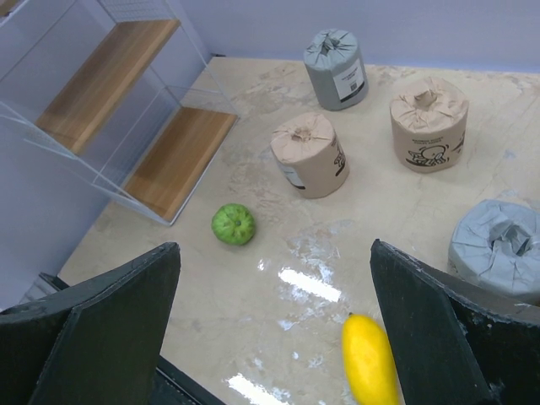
Which of the two, the green fruit at pixel (233, 221) or the grey roll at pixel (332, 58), is wider in reality?
the grey roll
In the image, to move the green fruit at pixel (233, 221) to the yellow fruit at pixel (369, 367), is the direction down or up?
down
The yellow fruit at pixel (369, 367) is the destination. Which way should the green fruit at pixel (233, 221) be pushed: left or right?
right
What displacement of the grey roll at pixel (332, 58), in camera-frame left/right, up/down and forward/back, would make it coincide with the green fruit at pixel (233, 221)? A rough figure will do.
17cm left, then 29cm down, then 3cm back
In camera depth, does carrying the yellow fruit at pixel (369, 367) to the grey roll take it farther from the lens or closer to the lens?
farther
